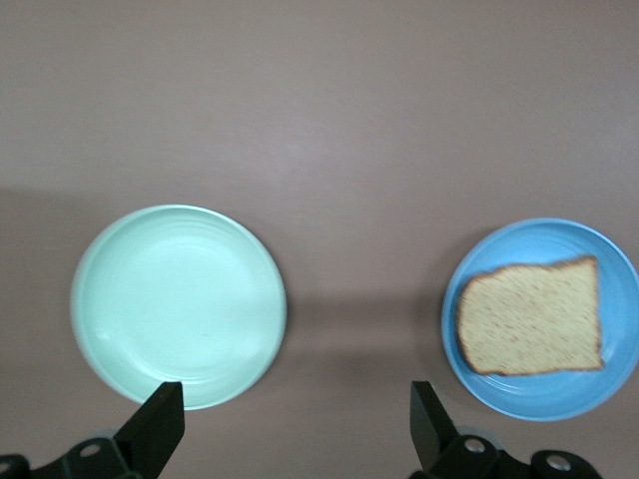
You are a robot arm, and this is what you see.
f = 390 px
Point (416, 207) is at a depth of 0.386 meters.
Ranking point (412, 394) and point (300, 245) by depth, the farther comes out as point (300, 245).
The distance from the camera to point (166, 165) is 0.382 meters.
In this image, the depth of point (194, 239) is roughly 0.382 meters.
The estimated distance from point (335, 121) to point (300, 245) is 0.128 meters.
